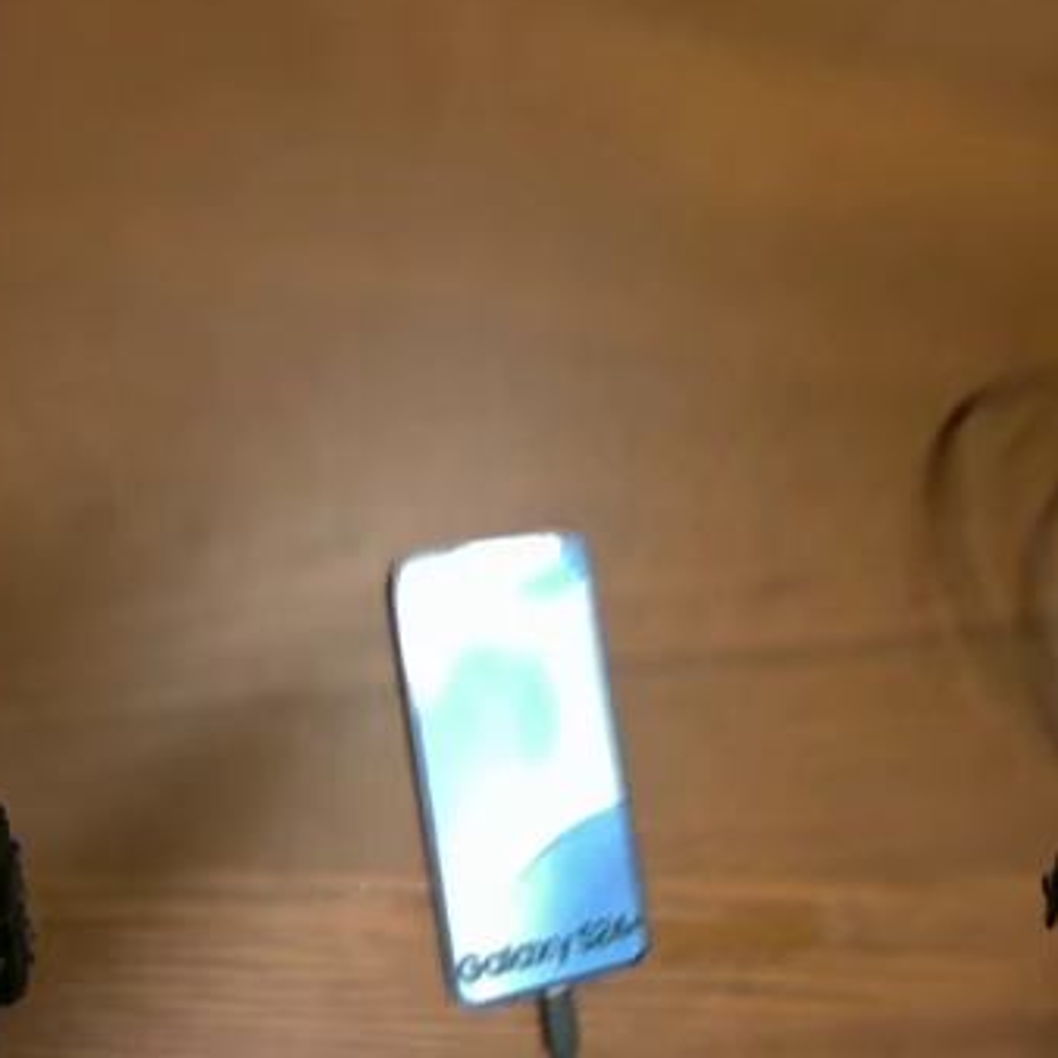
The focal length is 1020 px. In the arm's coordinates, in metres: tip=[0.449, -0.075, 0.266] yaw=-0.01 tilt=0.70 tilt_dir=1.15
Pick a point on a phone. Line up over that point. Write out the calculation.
Phone: at (527, 824)
Going straight down, the gripper lands at: (258, 722)
Gap right in the picture: about 0.095 m
Gap up in the picture: about -0.036 m
Picture right, in the arm's axes = (cos(yaw), sin(yaw)) = (cos(-0.01), sin(-0.01)) = (1.000, -0.010)
Picture up, in the arm's axes = (-sin(yaw), cos(yaw)) = (0.010, 1.000)
Move = gap right * picture right + gap up * picture up = 0.095 * (1.000, -0.010) + (-0.036) * (0.010, 1.000) = (0.095, -0.037) m
Goal = tip + move = (0.449, -0.075) + (0.095, -0.037) = (0.544, -0.112) m
Length of the move = sqrt(0.095^2 + (-0.037)^2) = 0.102 m
Lined up before moving (within 0.02 m)? 0.102 >= 0.02, so no
